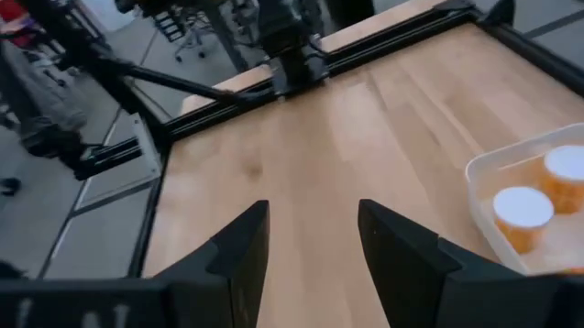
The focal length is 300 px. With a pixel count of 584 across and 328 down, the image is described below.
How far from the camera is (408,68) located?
1.943ft

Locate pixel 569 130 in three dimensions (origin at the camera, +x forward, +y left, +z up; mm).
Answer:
(299, -283, 34)

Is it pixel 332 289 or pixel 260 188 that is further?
pixel 260 188

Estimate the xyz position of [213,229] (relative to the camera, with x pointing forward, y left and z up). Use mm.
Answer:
(503, 134, -111)

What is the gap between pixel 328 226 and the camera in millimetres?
422

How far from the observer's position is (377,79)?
605 millimetres

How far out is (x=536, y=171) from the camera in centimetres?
32.2

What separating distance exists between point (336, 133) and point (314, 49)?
0.23m

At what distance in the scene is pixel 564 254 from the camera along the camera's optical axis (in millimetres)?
297

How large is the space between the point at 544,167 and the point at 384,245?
0.32 metres

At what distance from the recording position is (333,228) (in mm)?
417

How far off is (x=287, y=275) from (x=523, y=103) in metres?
0.42

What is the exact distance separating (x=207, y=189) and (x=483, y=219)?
454mm

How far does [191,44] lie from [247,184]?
373.7 centimetres

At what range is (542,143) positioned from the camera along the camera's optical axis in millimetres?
307

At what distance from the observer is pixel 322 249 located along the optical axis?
1.319ft

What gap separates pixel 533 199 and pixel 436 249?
28.5 centimetres

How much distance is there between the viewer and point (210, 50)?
3365mm

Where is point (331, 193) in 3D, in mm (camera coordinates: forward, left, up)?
(459, -61, -46)

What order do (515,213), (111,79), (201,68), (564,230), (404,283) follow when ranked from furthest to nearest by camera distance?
(201,68) > (111,79) > (564,230) > (515,213) > (404,283)

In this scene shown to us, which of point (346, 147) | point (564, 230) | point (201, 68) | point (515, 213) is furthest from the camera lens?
point (201, 68)

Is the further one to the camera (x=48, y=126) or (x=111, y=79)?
(x=48, y=126)

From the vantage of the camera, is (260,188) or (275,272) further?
(260,188)
